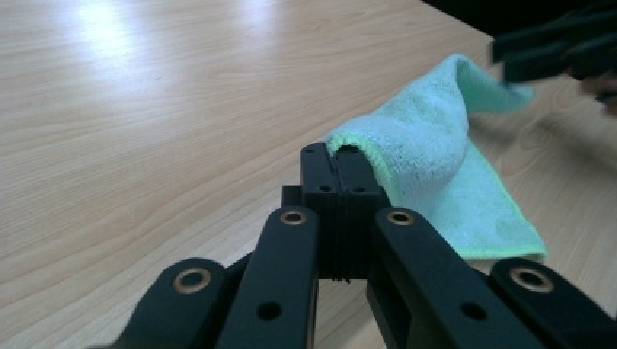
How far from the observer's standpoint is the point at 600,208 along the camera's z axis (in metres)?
0.260

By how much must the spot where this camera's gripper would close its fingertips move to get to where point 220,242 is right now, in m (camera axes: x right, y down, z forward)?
(-0.061, 0.037, 0.072)

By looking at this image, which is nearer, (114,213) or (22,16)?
(114,213)

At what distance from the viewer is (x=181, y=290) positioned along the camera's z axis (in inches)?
2.32

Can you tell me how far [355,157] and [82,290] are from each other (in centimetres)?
14.8

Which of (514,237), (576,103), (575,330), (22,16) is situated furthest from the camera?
(576,103)

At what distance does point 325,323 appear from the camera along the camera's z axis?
0.164 metres

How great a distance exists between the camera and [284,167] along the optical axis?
23.1cm

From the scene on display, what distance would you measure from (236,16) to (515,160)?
33.8cm

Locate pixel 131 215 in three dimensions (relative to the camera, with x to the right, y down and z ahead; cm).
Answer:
(-10.4, 2.4, 18.4)

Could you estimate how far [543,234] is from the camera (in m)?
0.231

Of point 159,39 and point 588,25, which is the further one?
point 159,39

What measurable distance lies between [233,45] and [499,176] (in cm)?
28.5

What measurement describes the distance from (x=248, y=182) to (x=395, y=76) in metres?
0.221

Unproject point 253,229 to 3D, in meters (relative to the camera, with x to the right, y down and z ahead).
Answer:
(-0.033, 0.033, 0.193)

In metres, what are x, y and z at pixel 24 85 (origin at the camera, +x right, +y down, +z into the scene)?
(-0.217, -0.068, 0.239)

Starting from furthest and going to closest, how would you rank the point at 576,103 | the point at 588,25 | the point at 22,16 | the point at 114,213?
the point at 576,103 > the point at 22,16 > the point at 588,25 > the point at 114,213

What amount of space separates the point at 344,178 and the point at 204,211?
0.126 meters

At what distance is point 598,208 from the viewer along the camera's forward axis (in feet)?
0.853

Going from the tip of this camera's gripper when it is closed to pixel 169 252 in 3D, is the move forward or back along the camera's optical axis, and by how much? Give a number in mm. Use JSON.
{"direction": "forward", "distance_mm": 62}

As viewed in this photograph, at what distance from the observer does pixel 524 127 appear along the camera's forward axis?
1.066 feet

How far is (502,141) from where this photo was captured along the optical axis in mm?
301

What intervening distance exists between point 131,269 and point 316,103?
19.6cm

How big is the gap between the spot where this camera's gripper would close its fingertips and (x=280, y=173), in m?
0.118

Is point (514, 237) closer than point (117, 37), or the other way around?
point (514, 237)

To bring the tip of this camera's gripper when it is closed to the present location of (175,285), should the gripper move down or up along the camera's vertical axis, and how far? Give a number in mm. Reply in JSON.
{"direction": "down", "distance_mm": 19}

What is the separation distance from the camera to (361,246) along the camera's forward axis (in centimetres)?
9.0
